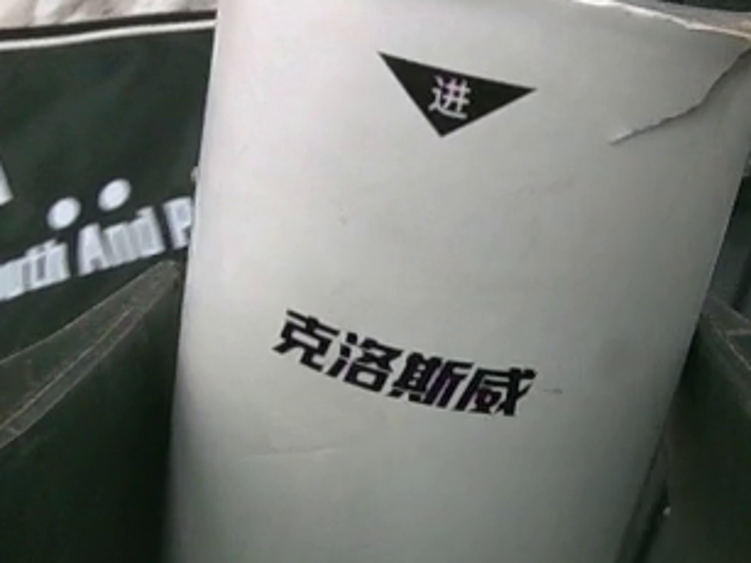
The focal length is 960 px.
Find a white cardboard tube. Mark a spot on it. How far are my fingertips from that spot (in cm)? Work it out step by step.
Where the fingertips would meet: pixel (430, 289), depth ≈ 14.9 cm
White cardboard tube: pixel (473, 167), depth ≈ 9.0 cm
Forward = object depth − fingertip depth = 9.0 − 14.9 = -5.9 cm
Right of the fingertips ≈ 0.7 cm
Down from the fingertips ≈ -1.9 cm
Total distance = √(forward² + right² + down²) = √((-5.9)² + 0.7² + (-1.9)²) = 6.2 cm
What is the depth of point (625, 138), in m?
0.092
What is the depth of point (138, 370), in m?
0.117
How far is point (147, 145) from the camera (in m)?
0.390
